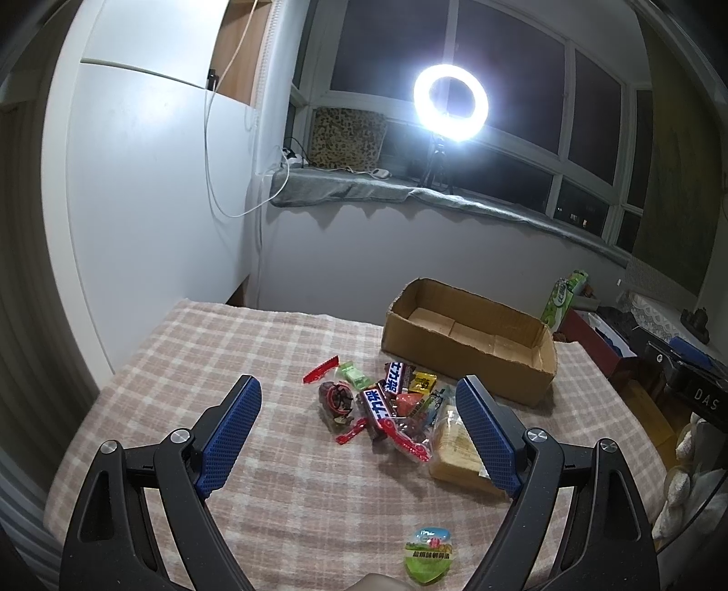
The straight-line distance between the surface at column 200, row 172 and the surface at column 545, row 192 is 187.2 cm.
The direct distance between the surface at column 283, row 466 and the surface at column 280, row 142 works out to 102.6 cm.
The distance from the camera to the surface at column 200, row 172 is 43.8 cm.
